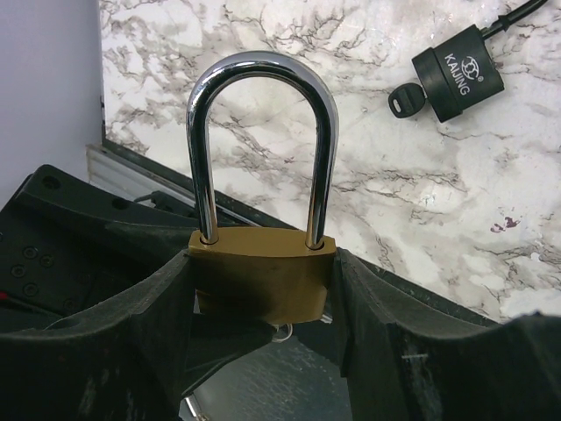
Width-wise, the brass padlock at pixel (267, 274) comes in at 0.044 m.
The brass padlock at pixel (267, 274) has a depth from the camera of 0.130 m.
